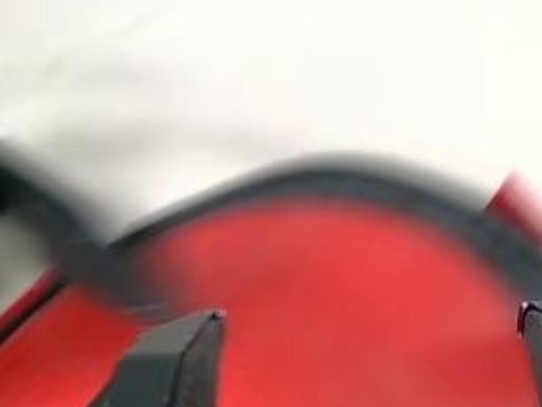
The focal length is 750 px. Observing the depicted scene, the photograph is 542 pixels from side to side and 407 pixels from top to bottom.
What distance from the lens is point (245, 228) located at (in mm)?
240

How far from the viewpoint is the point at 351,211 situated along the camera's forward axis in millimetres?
238

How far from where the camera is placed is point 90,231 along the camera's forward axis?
0.715 ft

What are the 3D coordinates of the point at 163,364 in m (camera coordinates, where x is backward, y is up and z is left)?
(-0.078, -0.017, 0.011)

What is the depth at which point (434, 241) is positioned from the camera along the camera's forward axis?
0.222m

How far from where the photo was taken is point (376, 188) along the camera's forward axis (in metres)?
0.244

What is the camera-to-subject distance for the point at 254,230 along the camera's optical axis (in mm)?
240

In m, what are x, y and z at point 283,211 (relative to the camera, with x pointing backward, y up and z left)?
(-0.244, -0.003, -0.004)

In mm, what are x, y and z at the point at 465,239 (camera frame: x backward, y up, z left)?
(-219, -11, -57)

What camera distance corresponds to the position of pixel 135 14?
0.411 m

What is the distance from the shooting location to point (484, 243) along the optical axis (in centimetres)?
21.7

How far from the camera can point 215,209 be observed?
0.250 meters

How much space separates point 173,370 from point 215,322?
0.019 m
